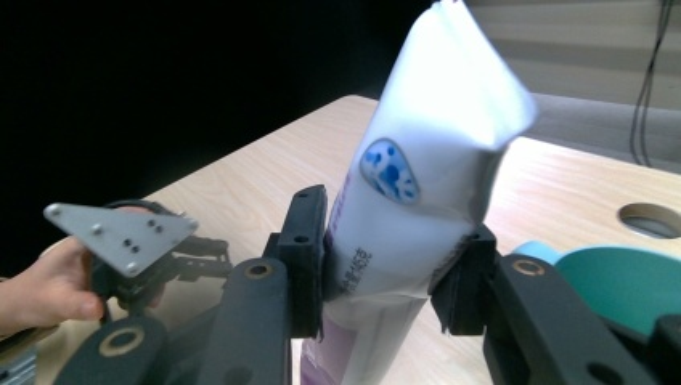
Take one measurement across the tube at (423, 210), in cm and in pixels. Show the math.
Real size ~ 2.8 cm
Opposite edges: (346, 176), (472, 232)
Apparent size = sqrt((472 - 346)**2 + (232 - 176)**2) = 138 px
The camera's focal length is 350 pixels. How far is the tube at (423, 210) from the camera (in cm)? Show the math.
Depth = focal length * real size / apparent size = 350 * 2.8 / 138 = 7.1 cm
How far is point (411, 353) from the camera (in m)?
0.270
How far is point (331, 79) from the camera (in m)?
1.343
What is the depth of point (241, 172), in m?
0.582
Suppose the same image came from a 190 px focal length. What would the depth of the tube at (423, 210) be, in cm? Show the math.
Depth = focal length * real size / apparent size = 190 * 2.8 / 138 = 3.9 cm
